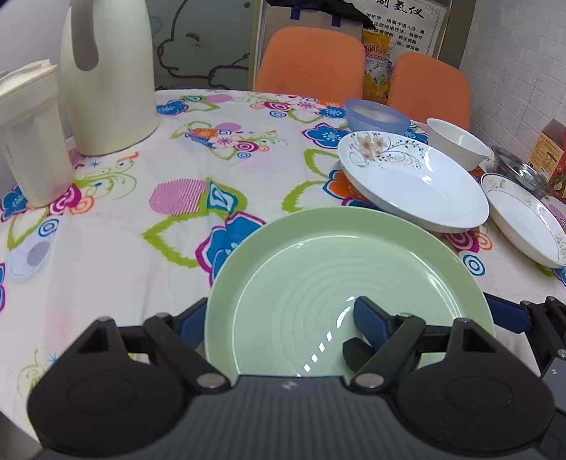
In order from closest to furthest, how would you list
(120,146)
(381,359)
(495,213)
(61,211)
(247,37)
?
(381,359) < (61,211) < (495,213) < (120,146) < (247,37)

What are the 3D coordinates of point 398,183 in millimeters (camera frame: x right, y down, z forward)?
(130, -54, 283)

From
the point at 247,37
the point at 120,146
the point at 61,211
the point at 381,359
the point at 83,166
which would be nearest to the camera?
the point at 381,359

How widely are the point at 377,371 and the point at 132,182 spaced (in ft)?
0.875

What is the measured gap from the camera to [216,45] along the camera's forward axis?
1.176 m

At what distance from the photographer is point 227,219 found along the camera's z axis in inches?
8.42

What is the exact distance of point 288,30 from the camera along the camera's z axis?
2.441 feet

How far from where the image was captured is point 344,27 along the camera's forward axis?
897mm

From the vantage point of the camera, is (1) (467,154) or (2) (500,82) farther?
(2) (500,82)

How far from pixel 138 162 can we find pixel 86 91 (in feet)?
0.373

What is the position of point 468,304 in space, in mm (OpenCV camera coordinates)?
(123, 49, 144)

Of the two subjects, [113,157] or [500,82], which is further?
[500,82]

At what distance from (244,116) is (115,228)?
26.6 centimetres

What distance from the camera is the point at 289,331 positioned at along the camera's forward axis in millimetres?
137

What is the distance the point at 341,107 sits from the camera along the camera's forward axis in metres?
0.463

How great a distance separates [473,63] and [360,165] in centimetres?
127.5

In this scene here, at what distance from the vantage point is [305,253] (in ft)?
0.553

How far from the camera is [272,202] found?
0.236 m

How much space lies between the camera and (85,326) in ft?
0.429

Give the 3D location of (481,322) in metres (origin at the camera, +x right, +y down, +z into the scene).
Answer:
(0.128, 0.059, 0.132)

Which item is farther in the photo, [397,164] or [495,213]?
[397,164]

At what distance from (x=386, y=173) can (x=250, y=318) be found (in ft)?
0.770

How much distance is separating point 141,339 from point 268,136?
0.982ft
